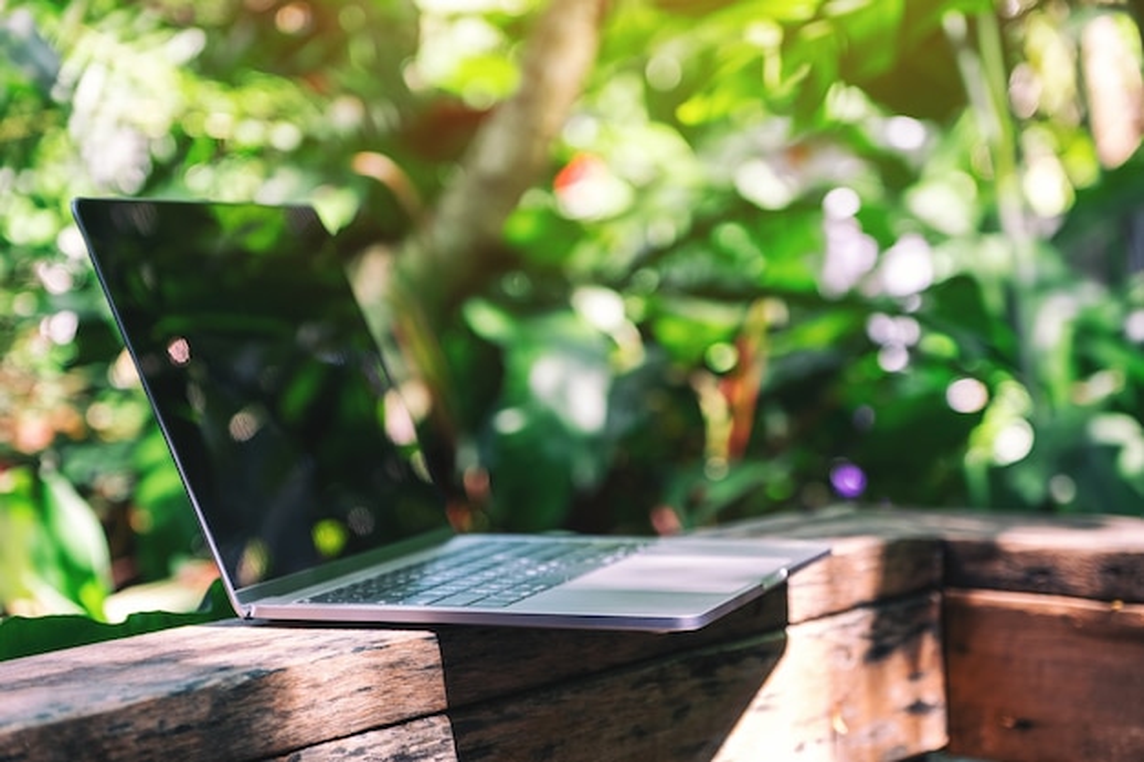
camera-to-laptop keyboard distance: 912 millimetres
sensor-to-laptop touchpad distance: 874 millimetres
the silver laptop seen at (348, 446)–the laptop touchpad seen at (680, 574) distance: 222 millimetres
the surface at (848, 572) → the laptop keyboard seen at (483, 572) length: 216 millimetres
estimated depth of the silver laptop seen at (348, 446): 1010 millimetres
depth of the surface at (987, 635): 1062 millimetres
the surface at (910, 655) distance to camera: 1052 millimetres
